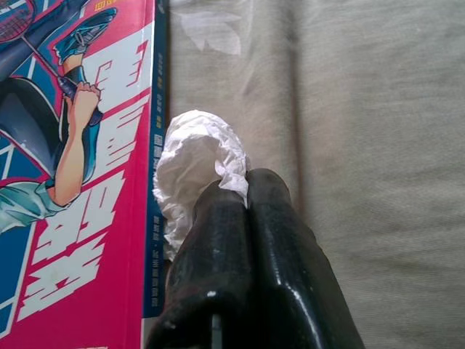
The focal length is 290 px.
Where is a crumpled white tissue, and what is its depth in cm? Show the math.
Pixel: (195, 156)
Opposite edges: (153, 191), (246, 172)
Apparent size = sqrt((246 - 153)**2 + (191 - 172)**2) = 95 px
Actual size ~ 3.4 cm
Distance from the camera = focal length * actual size / apparent size = 290 * 3.4 / 95 = 10.4 cm
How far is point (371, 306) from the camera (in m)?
0.097
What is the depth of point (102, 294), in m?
0.093
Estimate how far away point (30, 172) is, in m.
0.118
